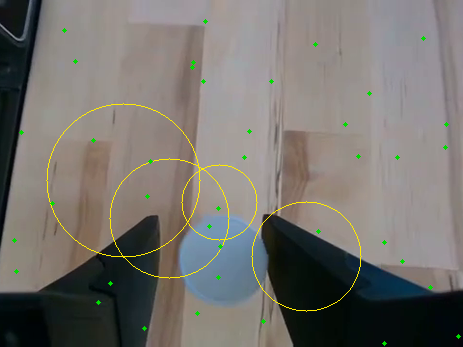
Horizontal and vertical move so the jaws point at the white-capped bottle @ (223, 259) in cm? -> Right 0.0 centimetres, down 0.1 centimetres.
